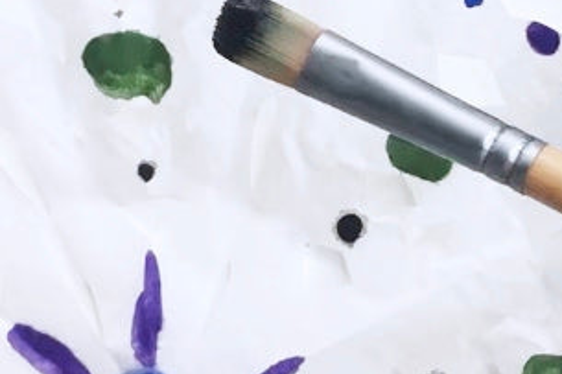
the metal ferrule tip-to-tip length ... 3.6 cm
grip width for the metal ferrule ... 0.9 cm
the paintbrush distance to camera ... 34.5 cm
